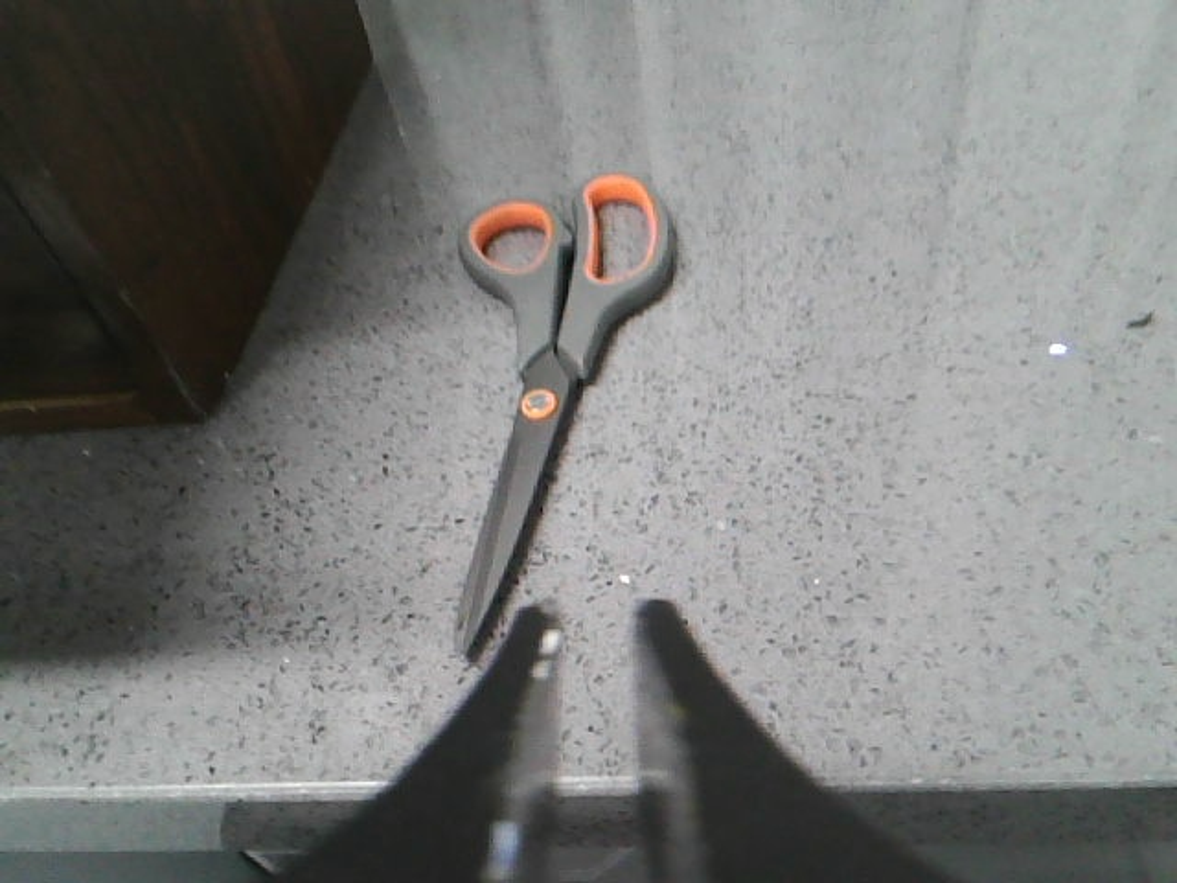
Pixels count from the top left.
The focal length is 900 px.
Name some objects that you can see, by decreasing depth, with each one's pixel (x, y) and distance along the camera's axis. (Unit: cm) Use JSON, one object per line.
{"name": "gray orange scissors", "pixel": [563, 304], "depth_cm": 30.7}
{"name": "dark brown wooden box", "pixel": [160, 160], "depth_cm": 27.4}

